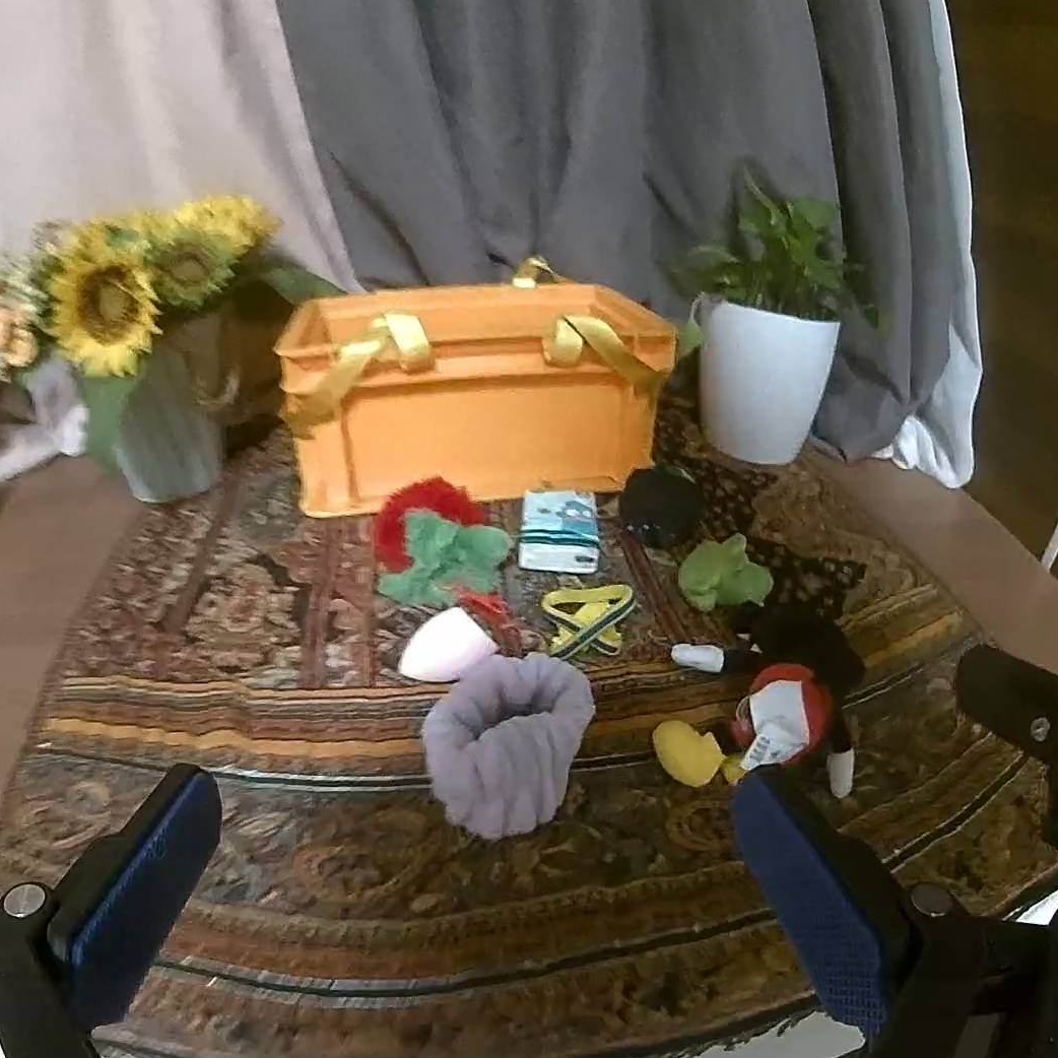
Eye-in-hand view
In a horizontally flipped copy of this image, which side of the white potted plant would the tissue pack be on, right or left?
right
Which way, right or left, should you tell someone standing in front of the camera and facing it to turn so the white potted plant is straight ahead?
left
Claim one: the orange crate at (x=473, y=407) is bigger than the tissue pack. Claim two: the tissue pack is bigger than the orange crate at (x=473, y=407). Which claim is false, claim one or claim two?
claim two
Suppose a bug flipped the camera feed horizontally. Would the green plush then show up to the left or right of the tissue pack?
left
